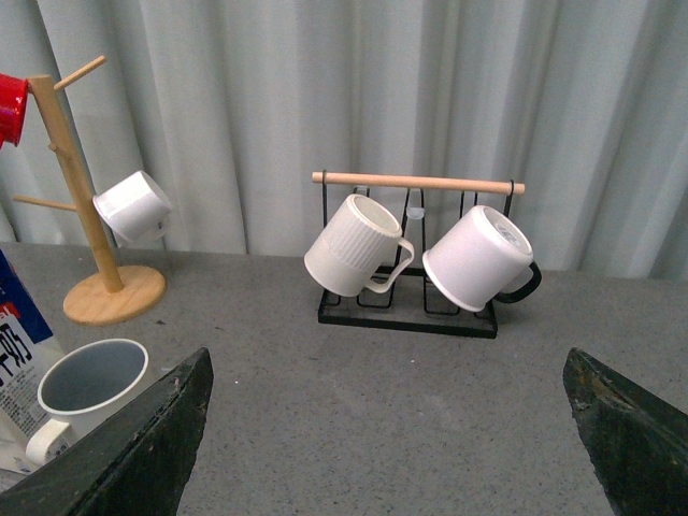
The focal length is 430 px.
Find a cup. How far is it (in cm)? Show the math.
Position in the image: (361, 235)
Endpoints: (333, 291), (390, 214)
Size in pixels = sqrt((390 - 333)^2 + (291 - 214)^2) = 96 px
Physical size ≈ 11.2 cm
Distance = focal length * physical size / size in pixels = 430 * 11.2 / 96 = 50.2 cm
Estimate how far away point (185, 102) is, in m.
0.57
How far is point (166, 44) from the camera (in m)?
0.53
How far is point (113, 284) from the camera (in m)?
0.58
